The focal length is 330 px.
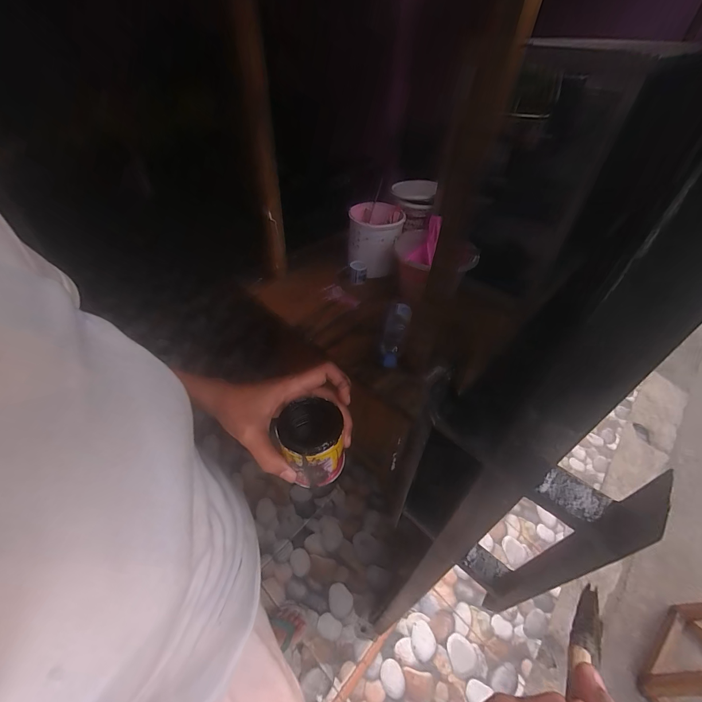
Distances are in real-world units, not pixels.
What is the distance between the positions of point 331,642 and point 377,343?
3.034 ft

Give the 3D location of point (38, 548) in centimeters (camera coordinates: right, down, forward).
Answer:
(-14.7, 9.3, 15.7)

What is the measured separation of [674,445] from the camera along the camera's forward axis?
171.8cm

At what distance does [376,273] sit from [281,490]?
0.919 meters

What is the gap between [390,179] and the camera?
1.507m

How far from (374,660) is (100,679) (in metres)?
1.169

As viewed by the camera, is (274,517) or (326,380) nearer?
(326,380)

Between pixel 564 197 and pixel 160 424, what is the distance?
119.8 cm

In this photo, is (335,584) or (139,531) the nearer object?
(139,531)

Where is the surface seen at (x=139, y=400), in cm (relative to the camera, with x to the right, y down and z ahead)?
(-15.3, 3.5, 24.0)

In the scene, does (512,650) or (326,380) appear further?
(512,650)

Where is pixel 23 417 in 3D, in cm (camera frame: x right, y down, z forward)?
(-16.7, 3.4, 16.9)

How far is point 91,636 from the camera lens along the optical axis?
15.8 centimetres

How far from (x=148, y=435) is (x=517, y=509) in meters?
1.539

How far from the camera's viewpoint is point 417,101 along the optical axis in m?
1.039

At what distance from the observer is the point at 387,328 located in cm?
89.7

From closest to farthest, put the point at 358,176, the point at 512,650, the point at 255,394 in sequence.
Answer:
the point at 255,394 < the point at 512,650 < the point at 358,176

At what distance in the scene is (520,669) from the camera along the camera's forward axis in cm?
107.1

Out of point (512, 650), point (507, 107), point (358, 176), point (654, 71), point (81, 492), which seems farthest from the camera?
point (358, 176)

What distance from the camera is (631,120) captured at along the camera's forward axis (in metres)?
0.734

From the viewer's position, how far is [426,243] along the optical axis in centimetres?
98.8

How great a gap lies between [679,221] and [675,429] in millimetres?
1529

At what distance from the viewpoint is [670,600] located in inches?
48.78
